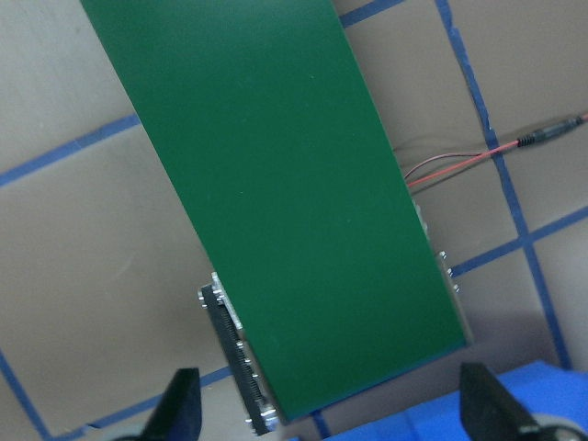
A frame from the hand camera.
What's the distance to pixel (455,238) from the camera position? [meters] 0.377 meters
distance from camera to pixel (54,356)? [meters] 0.381 meters
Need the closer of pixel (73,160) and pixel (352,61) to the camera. Pixel (352,61)
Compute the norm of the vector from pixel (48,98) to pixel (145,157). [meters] 0.089 meters
